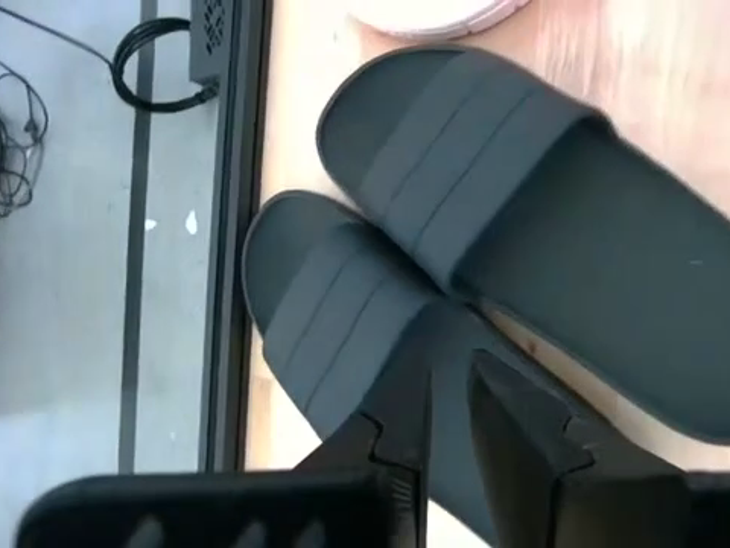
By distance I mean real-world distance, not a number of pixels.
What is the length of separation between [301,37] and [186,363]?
52.76 inches

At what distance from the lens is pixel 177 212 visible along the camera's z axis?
4.878 feet

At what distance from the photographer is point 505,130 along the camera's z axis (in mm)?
179

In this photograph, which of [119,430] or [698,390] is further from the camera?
[119,430]

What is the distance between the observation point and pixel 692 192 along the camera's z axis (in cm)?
18.4

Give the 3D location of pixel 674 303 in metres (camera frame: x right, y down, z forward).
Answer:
(0.119, 0.011, 0.180)

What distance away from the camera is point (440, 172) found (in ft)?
0.633

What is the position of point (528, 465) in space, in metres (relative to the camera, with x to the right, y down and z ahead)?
(0.023, 0.027, 0.067)

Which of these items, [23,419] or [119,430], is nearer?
[119,430]

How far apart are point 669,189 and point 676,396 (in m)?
0.080

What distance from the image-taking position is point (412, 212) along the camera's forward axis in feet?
0.655

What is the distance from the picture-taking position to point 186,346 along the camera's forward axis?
1475 mm

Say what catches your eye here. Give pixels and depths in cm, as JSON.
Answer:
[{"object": "outer black slide", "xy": [330, 318], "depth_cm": 21.4}]

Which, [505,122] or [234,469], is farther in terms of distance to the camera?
[234,469]

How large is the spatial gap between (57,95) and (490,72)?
1.947m

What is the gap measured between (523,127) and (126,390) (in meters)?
1.678

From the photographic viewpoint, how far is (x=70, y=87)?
1.696 m

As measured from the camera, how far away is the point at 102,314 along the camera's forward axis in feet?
5.374
